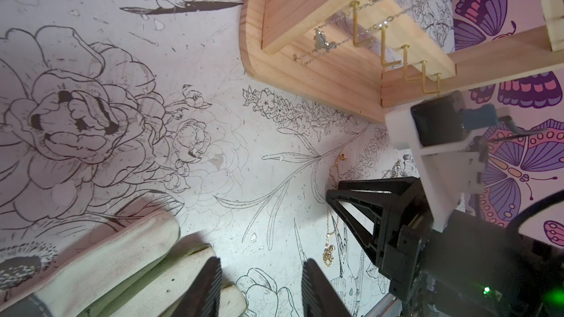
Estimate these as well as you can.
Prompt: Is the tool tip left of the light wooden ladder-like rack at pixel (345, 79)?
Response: Yes

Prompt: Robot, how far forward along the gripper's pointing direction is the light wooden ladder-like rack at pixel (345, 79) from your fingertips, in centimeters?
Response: 20.8cm

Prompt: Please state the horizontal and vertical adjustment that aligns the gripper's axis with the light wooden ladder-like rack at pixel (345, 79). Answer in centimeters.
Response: 9.8cm right / 3.4cm up

